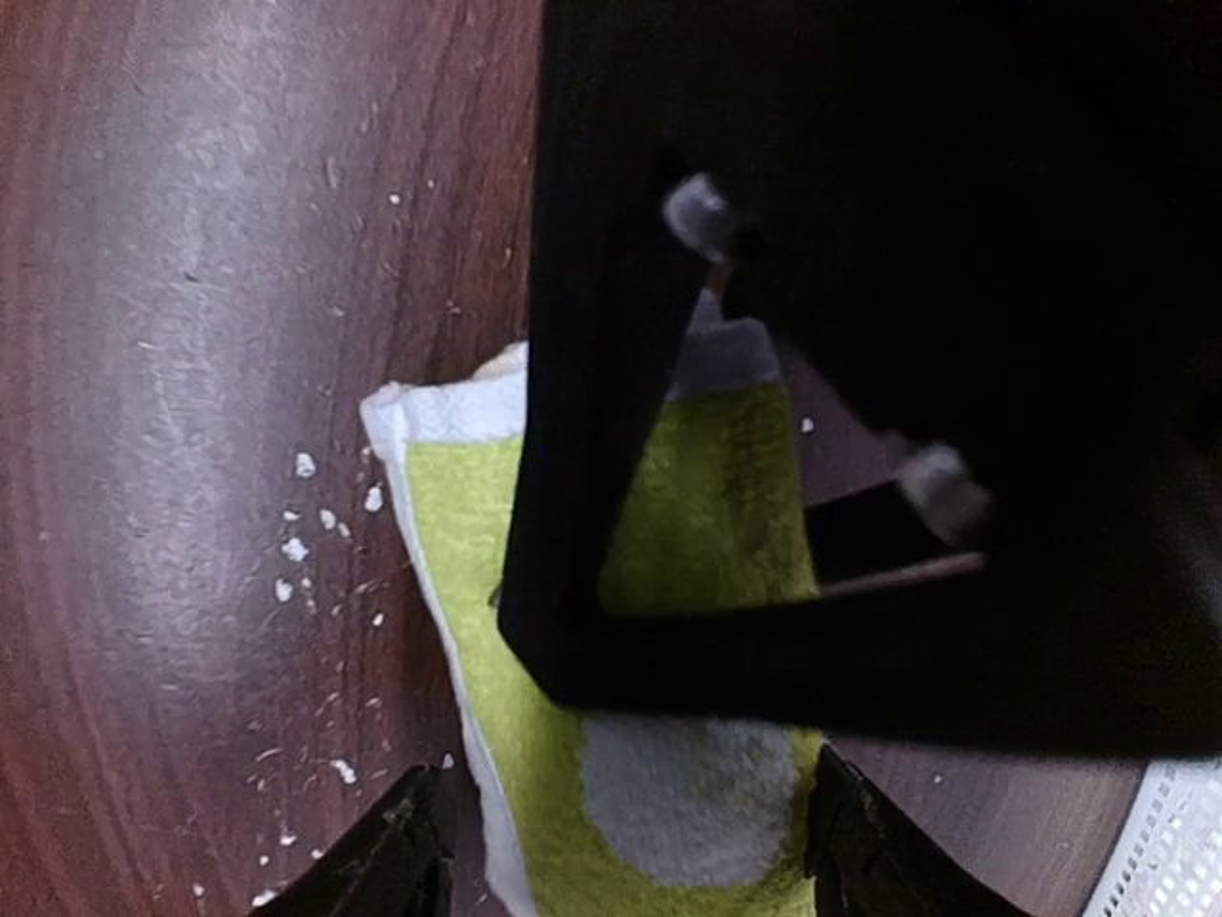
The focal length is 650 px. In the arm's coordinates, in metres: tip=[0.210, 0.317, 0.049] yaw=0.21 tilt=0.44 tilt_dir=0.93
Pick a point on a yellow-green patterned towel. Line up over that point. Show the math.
Yellow-green patterned towel: at (625, 816)
Spot straight below the gripper: (630, 801)
Gap right in the picture ≈ -0.005 m
Gap up in the picture ≈ 0.009 m (measured parallel to the ground, though from here the point appears below the landing spot)
Picture right, in the arm's axes = (cos(yaw), sin(yaw)) = (cos(0.21), sin(0.21)) = (0.978, 0.208)
Picture up, in the arm's axes = (-sin(yaw), cos(yaw)) = (-0.208, 0.978)
Move = gap right * picture right + gap up * picture up = -0.005 * (0.978, 0.208) + 0.009 * (-0.208, 0.978) = (-0.007, 0.008) m
Target = tip + move = (0.210, 0.317) + (-0.007, 0.008) = (0.203, 0.325) m
Distance to move = sqrt((-0.007)^2 + 0.008^2) = 0.011 m
Lined up before moving (within 0.02 m)? 0.011 < 0.02, so yes
